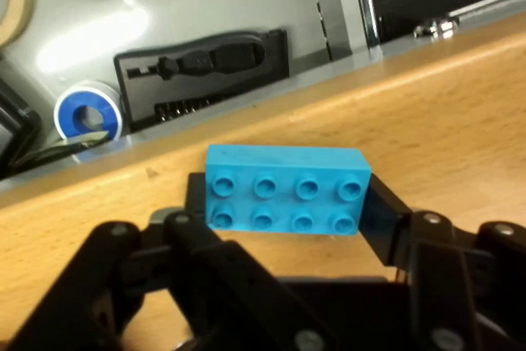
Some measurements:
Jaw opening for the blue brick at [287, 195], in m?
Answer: 0.036 m
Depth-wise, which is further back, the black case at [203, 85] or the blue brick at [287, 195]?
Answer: the black case
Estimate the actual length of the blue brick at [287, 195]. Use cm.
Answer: 6.4 cm
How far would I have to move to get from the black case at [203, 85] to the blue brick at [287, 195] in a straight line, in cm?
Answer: 15.3 cm
